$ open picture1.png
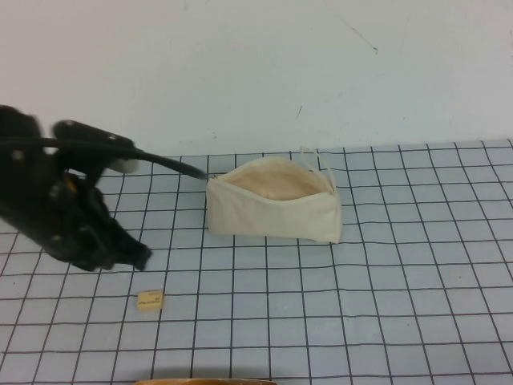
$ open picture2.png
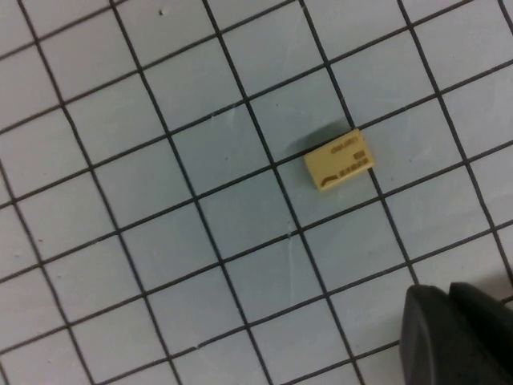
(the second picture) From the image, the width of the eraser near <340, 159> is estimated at 2 centimeters.
